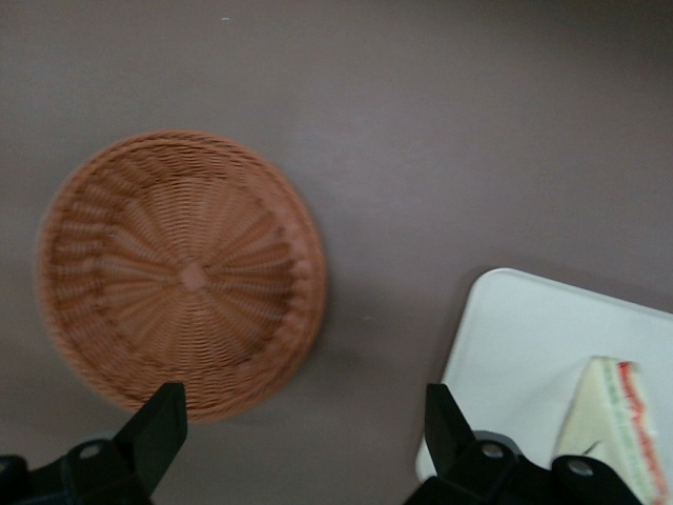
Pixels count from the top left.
The end effector reaches the sandwich with its fingertips after moving 11.6 in right, 6.2 in down and 9.2 in forward.
The side offset from the fingertips to the basket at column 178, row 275 works out to 6.4 in left.
The sideways correction needed to align the end effector with the tray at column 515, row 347 is 8.3 in right.
The forward offset of the basket from the gripper's fingertips along the gripper's pointing direction is 11.3 in.
Looking through the camera, the tray is about 17.8 in away.
